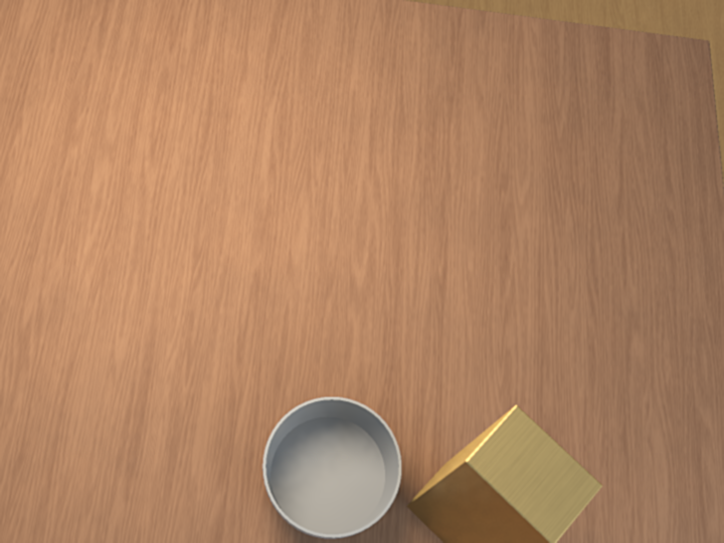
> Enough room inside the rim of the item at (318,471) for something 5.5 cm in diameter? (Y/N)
Y
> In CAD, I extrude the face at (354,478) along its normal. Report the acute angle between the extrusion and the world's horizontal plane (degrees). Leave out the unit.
90
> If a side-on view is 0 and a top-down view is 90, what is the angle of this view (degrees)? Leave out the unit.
67
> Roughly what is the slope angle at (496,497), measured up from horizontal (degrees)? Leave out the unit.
89
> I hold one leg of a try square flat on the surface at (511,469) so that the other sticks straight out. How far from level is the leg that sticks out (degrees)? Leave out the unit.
90
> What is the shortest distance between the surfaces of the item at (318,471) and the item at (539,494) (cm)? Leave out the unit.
1.7
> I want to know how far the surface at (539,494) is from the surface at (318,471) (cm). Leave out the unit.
27.7
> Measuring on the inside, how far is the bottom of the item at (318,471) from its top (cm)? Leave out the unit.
4.8
